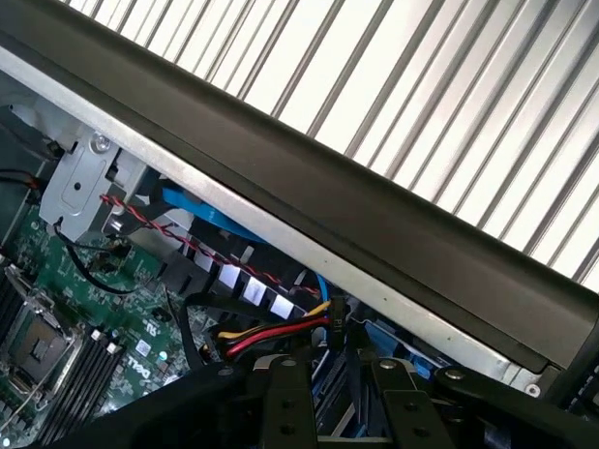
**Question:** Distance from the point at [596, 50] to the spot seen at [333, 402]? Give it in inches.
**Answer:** The actual distance between the spot seen at [333, 402] and the point at [596, 50] is close to 13.0 inches.

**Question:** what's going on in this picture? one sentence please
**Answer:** a black gripper is in front of an open computer with a green circuit board and lots of cables, next to a bright ribbed surface.

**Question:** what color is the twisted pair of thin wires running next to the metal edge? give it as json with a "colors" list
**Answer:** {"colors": ["red", "black"]}

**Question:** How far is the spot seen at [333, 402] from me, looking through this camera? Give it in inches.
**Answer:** Seen from the camera, the spot seen at [333, 402] lies at a depth of 6.8 inches.

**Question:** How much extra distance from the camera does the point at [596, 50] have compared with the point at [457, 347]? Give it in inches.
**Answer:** The distance from the camera to the point at [596, 50] minus the distance to the point at [457, 347] comes out to 6.0 inches.

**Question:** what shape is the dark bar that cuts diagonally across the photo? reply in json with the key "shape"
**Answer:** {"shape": "long and straight"}

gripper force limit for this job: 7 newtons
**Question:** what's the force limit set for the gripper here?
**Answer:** the gripper force limit is 7 newtons.

